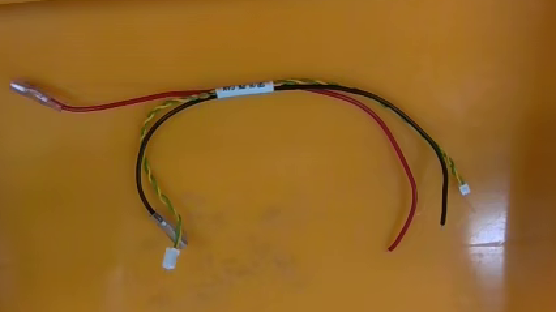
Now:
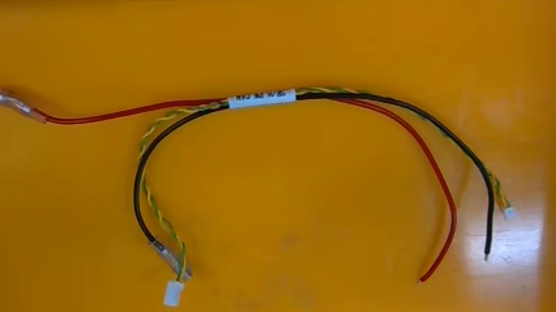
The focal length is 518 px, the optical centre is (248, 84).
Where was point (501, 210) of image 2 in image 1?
[457, 187]
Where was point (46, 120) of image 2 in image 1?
[61, 108]
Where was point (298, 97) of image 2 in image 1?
[275, 88]
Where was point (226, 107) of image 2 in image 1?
[214, 97]
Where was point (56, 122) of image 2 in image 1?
[70, 109]
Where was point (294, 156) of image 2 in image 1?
[274, 138]
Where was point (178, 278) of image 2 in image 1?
[175, 246]
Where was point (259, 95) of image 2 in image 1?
[242, 87]
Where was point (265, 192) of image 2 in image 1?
[250, 170]
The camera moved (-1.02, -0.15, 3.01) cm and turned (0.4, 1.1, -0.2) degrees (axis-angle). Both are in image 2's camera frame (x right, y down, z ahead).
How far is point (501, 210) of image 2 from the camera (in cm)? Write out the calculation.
In image 1: (457, 187)
Lens distortion: small
Corrected for the turn = (457, 187) rotated by (-0.4, -1.1, 0.2) degrees = (445, 191)
Parallax in x = 445 - 501 = -56 px
Pixels from centre = 445 - 248 = 197 px
Depth = (focal length × move right - pixels from centre × move ahead) / parallax = (518 × (-1.02) - 197 × 3.01) / (-56) = (-528.36 - 592.97) / (-56) = -1121.33 / (-56) = 20.0 cm
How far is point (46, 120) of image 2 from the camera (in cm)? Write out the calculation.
In image 1: (61, 108)
Lens distortion: small
Corrected for the turn = (61, 108) rotated by (-0.4, -1.1, 0.2) degrees = (50, 111)
Parallax in y = 111 - 120 = -9 px, too small to triangulate
Estimated depth ≈ 18.6 cm
